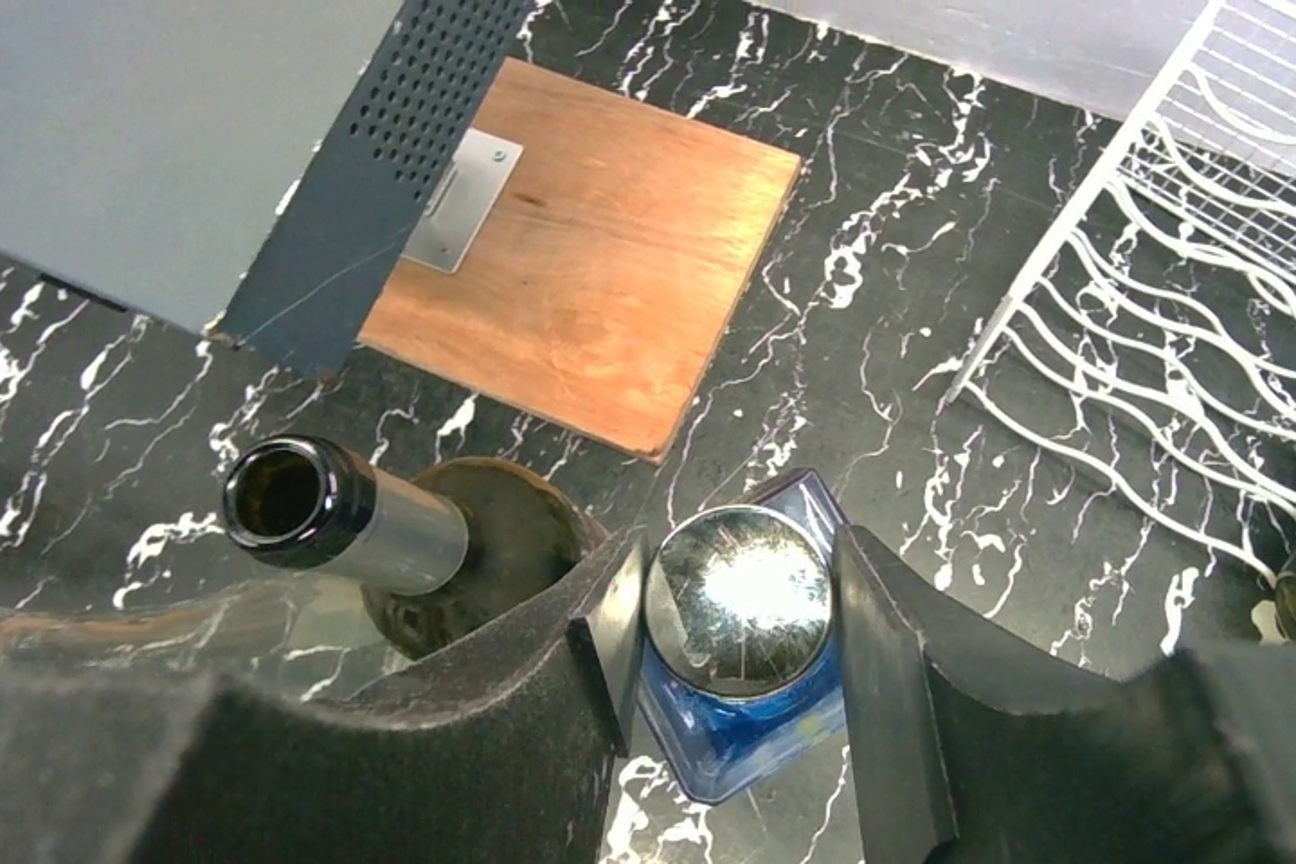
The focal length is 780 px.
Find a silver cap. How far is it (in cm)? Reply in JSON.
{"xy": [735, 598], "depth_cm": 13.2}
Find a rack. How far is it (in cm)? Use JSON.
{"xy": [1280, 224], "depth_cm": 49.0}
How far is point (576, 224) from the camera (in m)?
0.49
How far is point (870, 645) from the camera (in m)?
0.10
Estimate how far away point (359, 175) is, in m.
0.18
